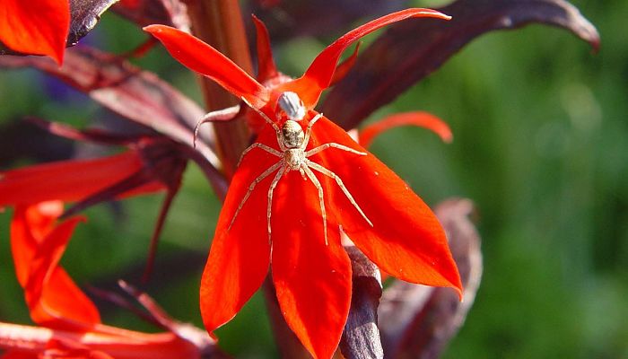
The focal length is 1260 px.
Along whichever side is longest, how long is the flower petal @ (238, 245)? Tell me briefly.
around 2.2 centimetres
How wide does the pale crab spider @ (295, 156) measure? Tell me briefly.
About 1.7 centimetres across.
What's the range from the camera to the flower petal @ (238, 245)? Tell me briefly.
Roughly 13.3 centimetres.
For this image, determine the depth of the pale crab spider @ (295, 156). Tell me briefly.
14.1 centimetres, roughly.
